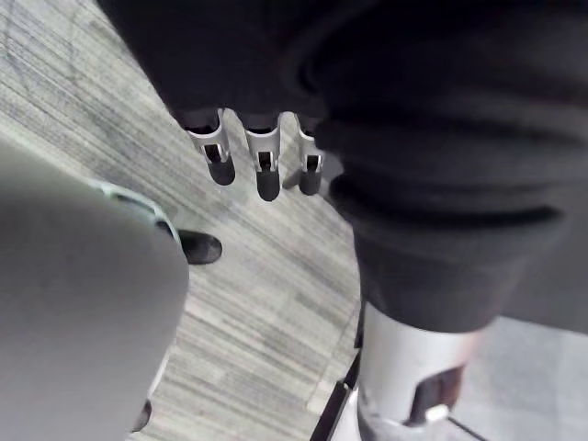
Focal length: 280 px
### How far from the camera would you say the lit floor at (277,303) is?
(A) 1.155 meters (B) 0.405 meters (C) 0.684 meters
C

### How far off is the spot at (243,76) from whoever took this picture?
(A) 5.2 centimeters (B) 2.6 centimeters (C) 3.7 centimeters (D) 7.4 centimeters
D

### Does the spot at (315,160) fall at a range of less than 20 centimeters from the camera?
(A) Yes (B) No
A

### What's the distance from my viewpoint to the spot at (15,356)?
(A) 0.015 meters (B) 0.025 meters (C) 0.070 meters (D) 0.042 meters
C

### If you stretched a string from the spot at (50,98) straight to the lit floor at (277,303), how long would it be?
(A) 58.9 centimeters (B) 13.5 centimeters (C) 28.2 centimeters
A

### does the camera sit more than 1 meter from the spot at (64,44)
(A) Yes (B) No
B

